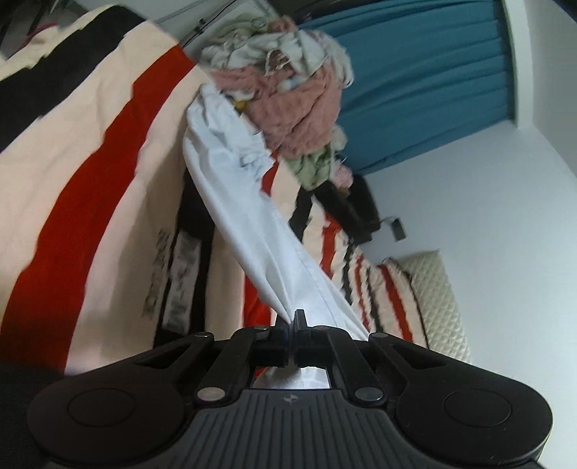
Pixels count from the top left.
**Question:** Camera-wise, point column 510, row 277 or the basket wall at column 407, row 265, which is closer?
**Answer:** Not in the image

**Question:** 4 ft: is point column 485, row 96 farther than that from the camera?
**Answer:** Yes

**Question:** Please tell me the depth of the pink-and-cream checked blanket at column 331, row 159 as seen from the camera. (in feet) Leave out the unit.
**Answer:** Can't see any pink-and-cream checked blanket

**Question:** Is point column 167, row 206 nearer to the camera than the striped blanket at column 83, row 187, or the other way round?
**Answer:** striped blanket at column 83, row 187

